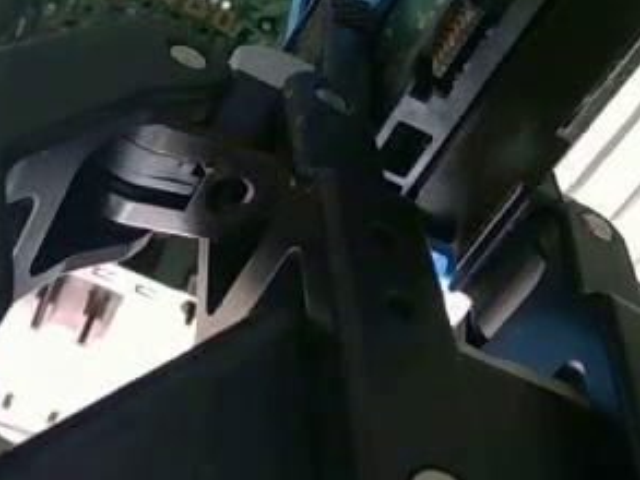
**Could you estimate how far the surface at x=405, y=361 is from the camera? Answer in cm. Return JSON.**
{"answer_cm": 7.7}

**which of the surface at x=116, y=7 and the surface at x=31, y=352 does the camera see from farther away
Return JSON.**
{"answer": "surface at x=31, y=352"}

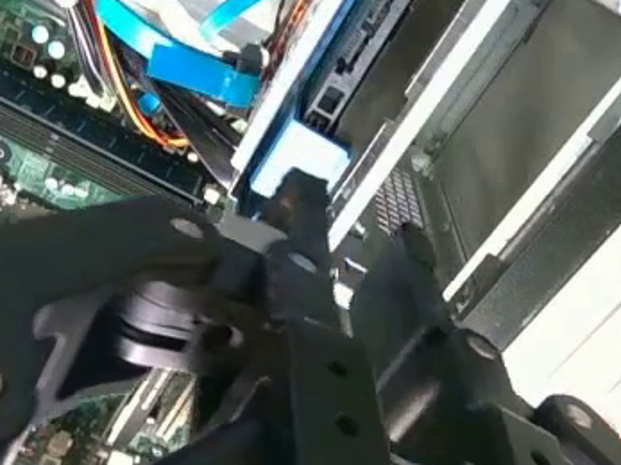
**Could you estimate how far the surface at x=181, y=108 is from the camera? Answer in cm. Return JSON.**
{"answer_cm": 29.8}

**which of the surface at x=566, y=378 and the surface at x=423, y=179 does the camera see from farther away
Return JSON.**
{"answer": "surface at x=566, y=378"}

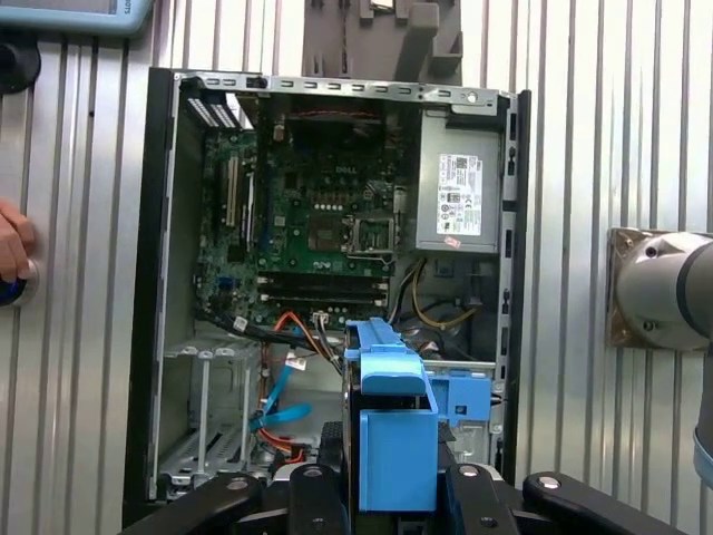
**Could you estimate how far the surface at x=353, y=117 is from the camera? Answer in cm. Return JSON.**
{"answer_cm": 42.4}

